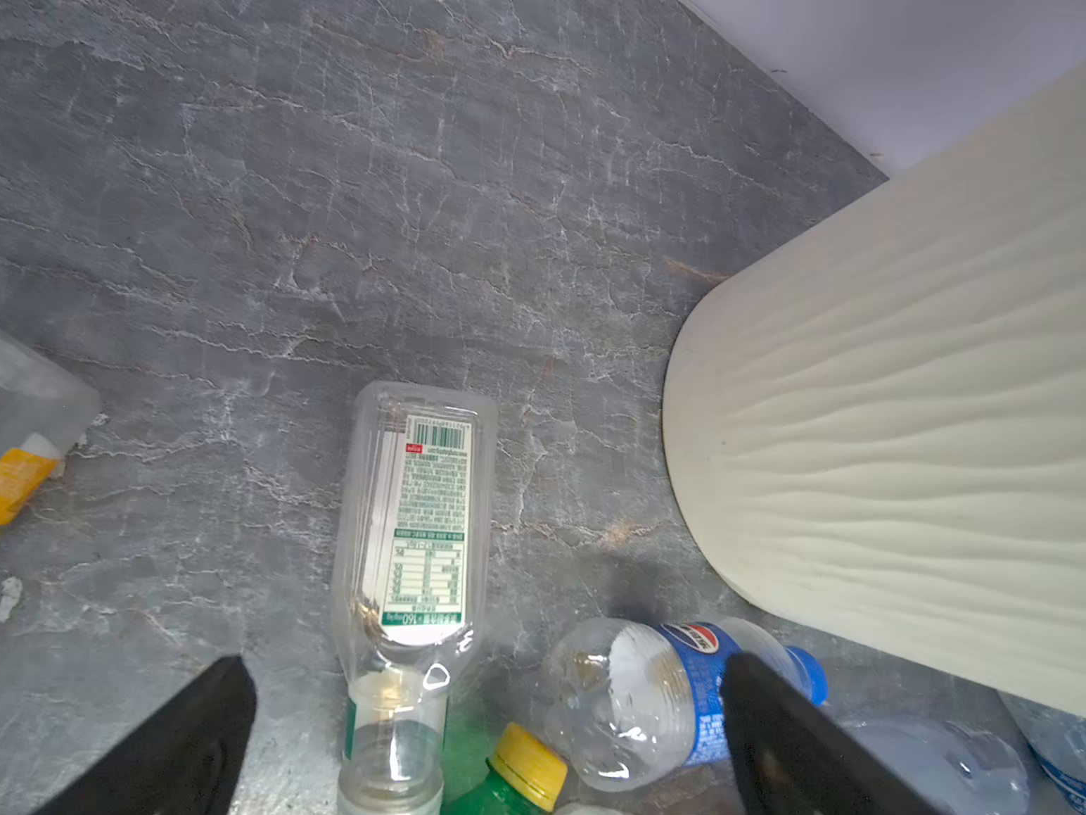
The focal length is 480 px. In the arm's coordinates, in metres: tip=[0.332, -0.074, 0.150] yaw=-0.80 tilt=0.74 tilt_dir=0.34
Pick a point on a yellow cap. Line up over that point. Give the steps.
Yellow cap: pixel (521, 761)
Spot straight below the gripper: (390, 613)
Error right in the picture ≈ 0.060 m
Error up in the picture ≈ -0.061 m
Picture right, in the arm's axes = (cos(yaw), sin(yaw)) = (cos(-0.80), sin(-0.80)) = (0.697, -0.717)
Picture up, in the arm's axes = (-sin(yaw), cos(yaw)) = (0.717, 0.697)
Move = error right × picture right + error up × picture up = 0.060 × (0.697, -0.717) + (-0.061) × (0.717, 0.697) = (-0.002, -0.086) m
New position = tip + move = (0.332, -0.074) + (-0.002, -0.086) = (0.330, -0.160) m
Distance to move = √((-0.002)² + (-0.086)²) = 0.086 m
Lined up to begin with (within 0.02 m)? 0.086 ≥ 0.02, so no
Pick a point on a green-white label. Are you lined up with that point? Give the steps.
Green-white label: pixel (427, 547)
Spot straight below the gripper: (390, 613)
Error right in the picture ≈ 0.012 m
Error up in the picture ≈ 0.021 m
Picture right, in the arm's axes = (cos(yaw), sin(yaw)) = (cos(-0.80), sin(-0.80)) = (0.697, -0.717)
Picture up, in the arm's axes = (-sin(yaw), cos(yaw)) = (0.717, 0.697)
Move = error right × picture right + error up × picture up = 0.012 × (0.697, -0.717) + 0.021 × (0.717, 0.697) = (0.023, 0.006) m
New position = tip + move = (0.332, -0.074) + (0.023, 0.006) = (0.355, -0.068) m
Distance to move = √(0.023² + 0.006²) = 0.024 m
Lined up (within 0.02 m)? 0.024 ≥ 0.02, so no
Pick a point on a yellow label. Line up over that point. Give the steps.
Yellow label: pixel (5, 488)
Spot straight below the gripper: (390, 613)
Error right in the picture ≈ -0.123 m
Error up in the picture ≈ 0.041 m
Picture right, in the arm's axes = (cos(yaw), sin(yaw)) = (cos(-0.80), sin(-0.80)) = (0.697, -0.717)
Picture up, in the arm's axes = (-sin(yaw), cos(yaw)) = (0.717, 0.697)
Move = error right × picture right + error up × picture up = -0.123 × (0.697, -0.717) + 0.041 × (0.717, 0.697) = (-0.056, 0.117) m
New position = tip + move = (0.332, -0.074) + (-0.056, 0.117) = (0.276, 0.043) m
Distance to move = √((-0.056)² + 0.117²) = 0.130 m
Lined up to begin with (within 0.02 m)? 0.130 ≥ 0.02, so no
